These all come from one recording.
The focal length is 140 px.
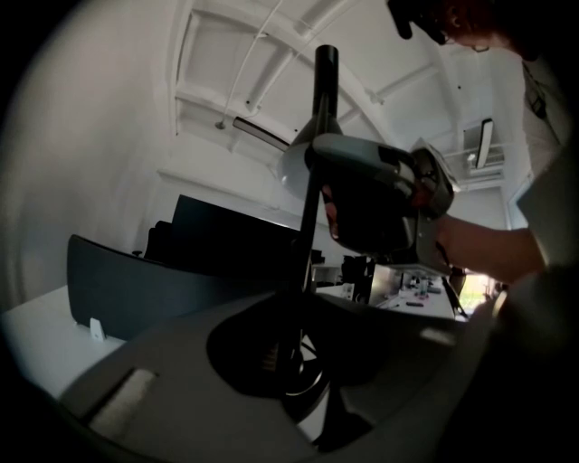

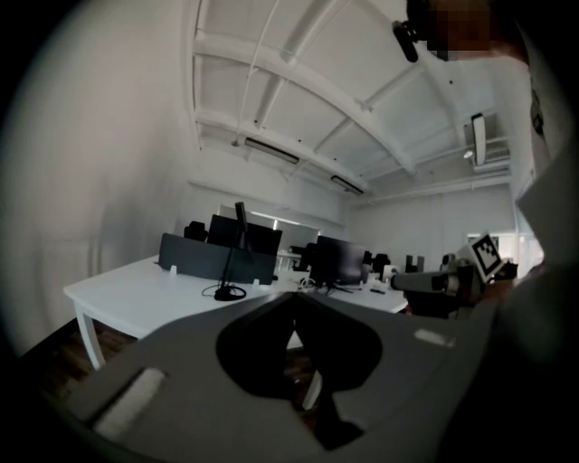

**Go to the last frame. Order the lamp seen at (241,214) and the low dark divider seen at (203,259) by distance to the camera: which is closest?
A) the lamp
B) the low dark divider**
A

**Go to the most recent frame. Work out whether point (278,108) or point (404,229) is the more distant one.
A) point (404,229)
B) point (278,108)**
A

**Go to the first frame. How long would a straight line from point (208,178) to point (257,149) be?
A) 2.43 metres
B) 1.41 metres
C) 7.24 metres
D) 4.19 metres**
B

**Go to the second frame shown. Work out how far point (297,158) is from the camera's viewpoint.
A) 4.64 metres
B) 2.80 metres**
B

